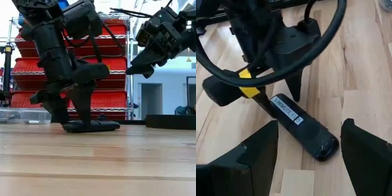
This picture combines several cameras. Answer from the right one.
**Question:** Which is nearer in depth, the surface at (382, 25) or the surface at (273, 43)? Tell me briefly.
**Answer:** the surface at (273, 43)

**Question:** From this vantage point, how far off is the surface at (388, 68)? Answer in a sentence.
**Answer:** Its depth is about 30.9 centimetres.

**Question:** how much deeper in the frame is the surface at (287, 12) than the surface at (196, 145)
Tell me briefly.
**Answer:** 21.0 centimetres.

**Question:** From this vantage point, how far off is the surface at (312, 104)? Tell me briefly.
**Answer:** Close to 30.5 centimetres.

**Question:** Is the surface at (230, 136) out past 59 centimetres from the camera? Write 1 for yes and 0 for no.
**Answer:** 0

